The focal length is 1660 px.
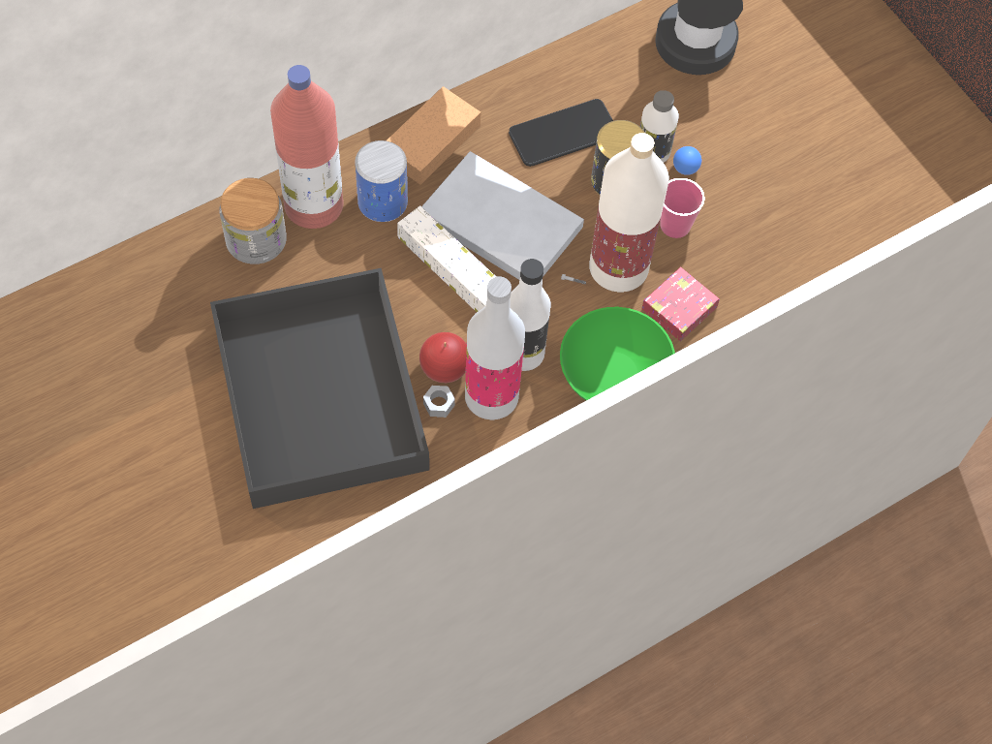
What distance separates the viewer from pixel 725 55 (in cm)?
258.6

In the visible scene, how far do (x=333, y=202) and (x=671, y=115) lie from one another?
0.51 meters

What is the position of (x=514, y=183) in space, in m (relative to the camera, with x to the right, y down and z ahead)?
(0.028, -0.280, 2.474)

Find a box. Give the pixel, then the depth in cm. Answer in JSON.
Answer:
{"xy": [680, 303], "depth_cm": 238.4}

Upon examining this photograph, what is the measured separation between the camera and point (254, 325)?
2.37 metres

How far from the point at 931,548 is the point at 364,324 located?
1323mm

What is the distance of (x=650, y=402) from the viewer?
1.95 meters

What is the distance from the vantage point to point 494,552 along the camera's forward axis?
2088 millimetres

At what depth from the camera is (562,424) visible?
1876 millimetres

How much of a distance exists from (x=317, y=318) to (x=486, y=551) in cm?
49.7

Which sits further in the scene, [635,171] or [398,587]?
[635,171]

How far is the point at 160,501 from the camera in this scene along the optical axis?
2245 millimetres

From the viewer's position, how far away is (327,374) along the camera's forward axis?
2339 millimetres

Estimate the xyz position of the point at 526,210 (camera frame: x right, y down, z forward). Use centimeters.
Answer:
(4.5, -23.8, 245.2)

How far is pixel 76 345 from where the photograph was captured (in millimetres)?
2351

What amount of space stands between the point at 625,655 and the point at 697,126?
0.98 m

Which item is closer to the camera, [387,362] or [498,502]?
[498,502]

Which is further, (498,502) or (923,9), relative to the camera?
(923,9)

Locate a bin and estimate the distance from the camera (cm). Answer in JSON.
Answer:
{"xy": [319, 387], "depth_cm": 232.9}
